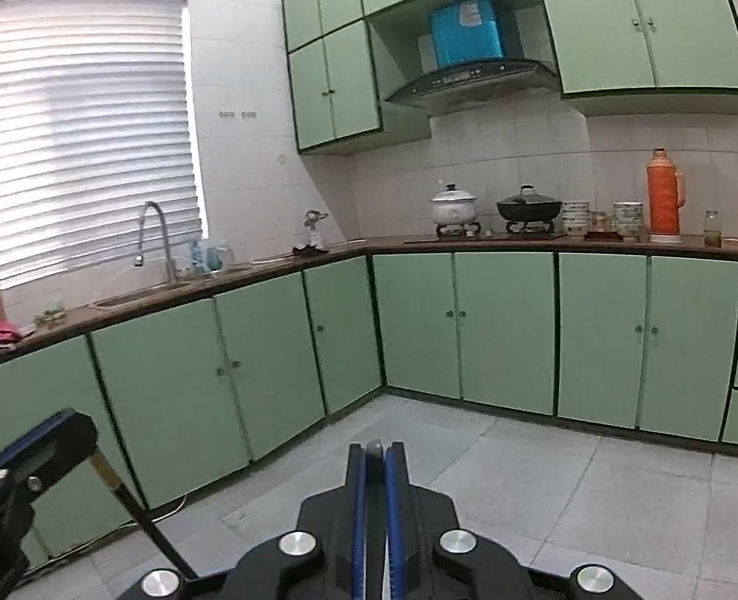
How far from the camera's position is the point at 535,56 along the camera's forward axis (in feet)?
6.17

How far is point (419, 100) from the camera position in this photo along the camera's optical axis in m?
1.97

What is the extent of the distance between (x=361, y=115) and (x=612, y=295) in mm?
1461

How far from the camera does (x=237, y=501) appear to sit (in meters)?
1.46

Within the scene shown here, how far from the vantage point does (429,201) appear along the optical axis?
2.49 m

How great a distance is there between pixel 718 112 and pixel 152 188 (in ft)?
8.33

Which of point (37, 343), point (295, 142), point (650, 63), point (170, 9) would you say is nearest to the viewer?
point (37, 343)

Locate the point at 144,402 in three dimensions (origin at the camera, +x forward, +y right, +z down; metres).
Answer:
(1.324, -0.757, 0.328)

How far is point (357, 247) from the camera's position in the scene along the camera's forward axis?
2.20m

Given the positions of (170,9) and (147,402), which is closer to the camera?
(147,402)

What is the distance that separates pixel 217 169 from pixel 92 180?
0.66 m

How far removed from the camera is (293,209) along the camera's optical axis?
8.089 feet

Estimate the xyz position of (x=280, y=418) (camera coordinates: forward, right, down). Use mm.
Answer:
(1760, -369, 486)

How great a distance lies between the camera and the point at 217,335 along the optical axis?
1.53 meters

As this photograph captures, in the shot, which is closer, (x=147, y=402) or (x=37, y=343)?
(x=37, y=343)

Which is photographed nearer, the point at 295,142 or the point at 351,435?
the point at 351,435

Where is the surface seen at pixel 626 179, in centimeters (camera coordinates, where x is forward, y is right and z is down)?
(175.0, 117.7, -58.2)

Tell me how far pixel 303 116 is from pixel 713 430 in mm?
2512

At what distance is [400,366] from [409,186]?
42.04 inches

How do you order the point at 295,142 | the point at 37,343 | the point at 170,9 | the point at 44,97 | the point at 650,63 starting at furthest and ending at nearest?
the point at 295,142 → the point at 170,9 → the point at 44,97 → the point at 650,63 → the point at 37,343

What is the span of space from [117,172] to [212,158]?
0.51 m

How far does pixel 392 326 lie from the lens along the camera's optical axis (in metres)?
2.17

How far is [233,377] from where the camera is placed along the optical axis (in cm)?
158.2
